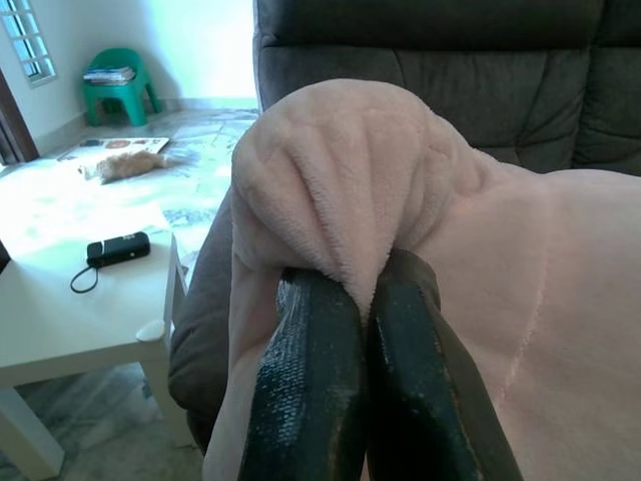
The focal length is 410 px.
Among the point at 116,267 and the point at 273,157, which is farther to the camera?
the point at 116,267

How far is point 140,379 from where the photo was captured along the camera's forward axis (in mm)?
1064

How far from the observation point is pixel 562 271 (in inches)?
4.15

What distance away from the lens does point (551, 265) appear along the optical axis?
10.7cm

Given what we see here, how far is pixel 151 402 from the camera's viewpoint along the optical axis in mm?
1002

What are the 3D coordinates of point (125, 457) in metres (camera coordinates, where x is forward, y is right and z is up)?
(0.883, -0.436, -0.478)

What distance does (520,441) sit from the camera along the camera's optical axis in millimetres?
86

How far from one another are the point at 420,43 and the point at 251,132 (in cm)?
86.0

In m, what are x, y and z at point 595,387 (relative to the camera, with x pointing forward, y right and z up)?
(0.088, 0.058, -0.032)

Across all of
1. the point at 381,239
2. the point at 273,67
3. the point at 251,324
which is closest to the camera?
the point at 381,239

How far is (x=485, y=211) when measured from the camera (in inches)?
4.64

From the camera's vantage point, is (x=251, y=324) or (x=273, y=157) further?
(x=251, y=324)

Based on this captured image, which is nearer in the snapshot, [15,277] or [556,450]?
[556,450]

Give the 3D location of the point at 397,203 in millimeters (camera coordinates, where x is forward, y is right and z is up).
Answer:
(81, 14, 7)

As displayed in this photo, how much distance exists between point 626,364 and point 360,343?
6.9 cm

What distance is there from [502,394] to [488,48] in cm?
92.3

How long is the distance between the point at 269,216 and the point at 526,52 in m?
0.978

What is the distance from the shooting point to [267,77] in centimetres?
84.6

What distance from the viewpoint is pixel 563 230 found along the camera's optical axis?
0.113 m

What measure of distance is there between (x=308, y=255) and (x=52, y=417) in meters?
1.190

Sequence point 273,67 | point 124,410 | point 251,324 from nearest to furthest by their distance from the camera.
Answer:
1. point 251,324
2. point 273,67
3. point 124,410

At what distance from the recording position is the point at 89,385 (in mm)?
1052

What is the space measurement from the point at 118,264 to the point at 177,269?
4.95 inches
